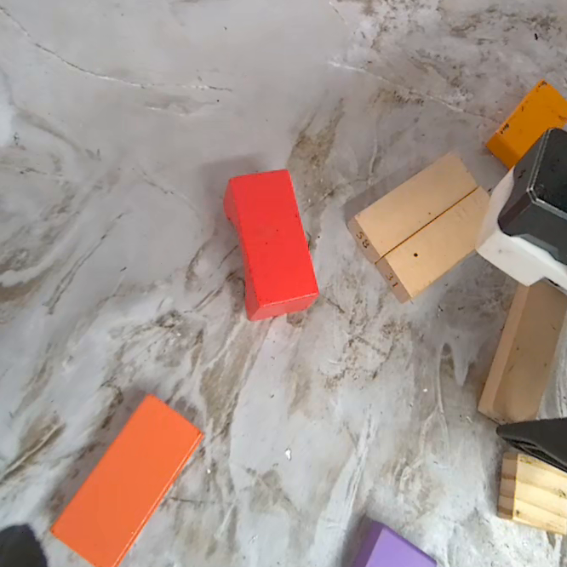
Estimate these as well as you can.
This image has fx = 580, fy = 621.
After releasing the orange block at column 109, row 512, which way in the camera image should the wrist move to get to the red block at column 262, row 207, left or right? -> right
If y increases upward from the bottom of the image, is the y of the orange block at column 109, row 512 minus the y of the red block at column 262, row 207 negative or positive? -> negative
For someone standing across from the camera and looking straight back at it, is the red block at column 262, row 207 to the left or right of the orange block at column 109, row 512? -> left
